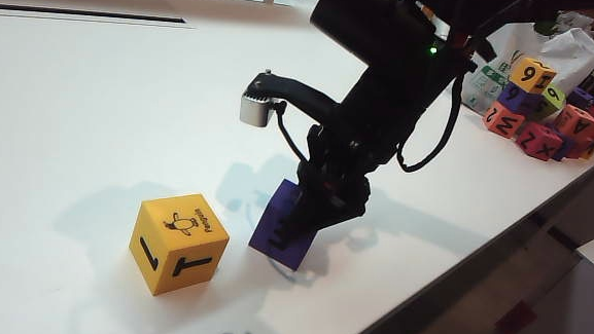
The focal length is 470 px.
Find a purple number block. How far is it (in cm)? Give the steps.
Location: (522, 103)
Endpoints: (514, 112), (523, 90)
Size in the image = sqrt((523 - 514)^2 + (112 - 90)^2) = 24 px
Real size ≈ 4.7 cm
Distance from the camera = focal length * real size / size in the image = 470 * 4.7 / 24 = 92.0 cm
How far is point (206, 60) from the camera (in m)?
0.708
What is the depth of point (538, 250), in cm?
210.3
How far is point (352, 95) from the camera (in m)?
0.370
